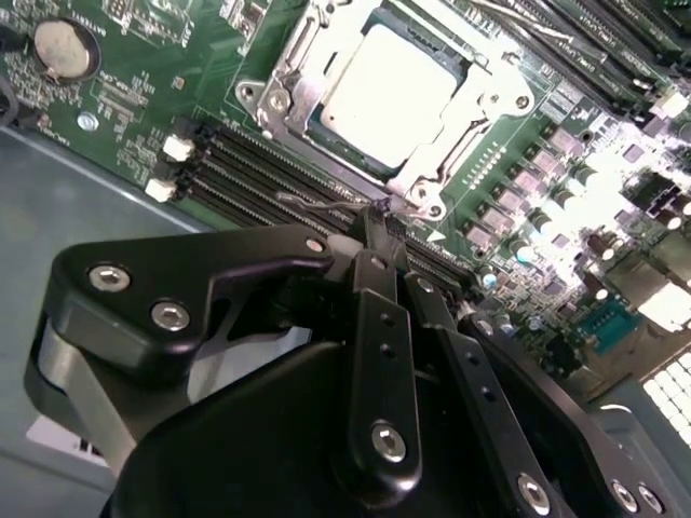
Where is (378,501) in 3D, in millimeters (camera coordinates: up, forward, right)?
(-35, 61, 5)

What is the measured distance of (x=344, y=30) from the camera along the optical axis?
15.2 cm

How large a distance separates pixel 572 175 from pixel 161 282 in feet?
0.57

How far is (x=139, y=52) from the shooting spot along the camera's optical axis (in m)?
0.16

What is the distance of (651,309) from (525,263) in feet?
0.18

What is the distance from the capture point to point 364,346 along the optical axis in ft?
0.27

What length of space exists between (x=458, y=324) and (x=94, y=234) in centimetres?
16.8

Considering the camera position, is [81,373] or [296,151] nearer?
[81,373]

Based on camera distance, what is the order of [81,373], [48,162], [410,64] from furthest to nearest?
[48,162], [410,64], [81,373]

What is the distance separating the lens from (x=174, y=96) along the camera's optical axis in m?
0.17

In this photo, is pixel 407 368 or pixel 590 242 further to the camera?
pixel 590 242

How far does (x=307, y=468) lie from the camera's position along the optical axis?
63 millimetres

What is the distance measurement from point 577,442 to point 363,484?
0.176ft

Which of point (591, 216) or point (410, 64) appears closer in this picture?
point (410, 64)

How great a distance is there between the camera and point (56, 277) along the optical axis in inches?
2.72

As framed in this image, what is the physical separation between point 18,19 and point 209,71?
7.3 centimetres

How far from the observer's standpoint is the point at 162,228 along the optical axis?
0.19 metres

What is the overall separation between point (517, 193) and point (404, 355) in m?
0.12

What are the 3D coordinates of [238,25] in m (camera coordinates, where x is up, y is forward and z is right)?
(0.086, 0.159, -0.040)

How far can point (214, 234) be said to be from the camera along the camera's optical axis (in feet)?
0.32

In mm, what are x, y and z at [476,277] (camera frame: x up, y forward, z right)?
(-11, 205, 64)

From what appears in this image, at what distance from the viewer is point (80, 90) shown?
0.564 feet

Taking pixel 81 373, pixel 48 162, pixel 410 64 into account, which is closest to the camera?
pixel 81 373
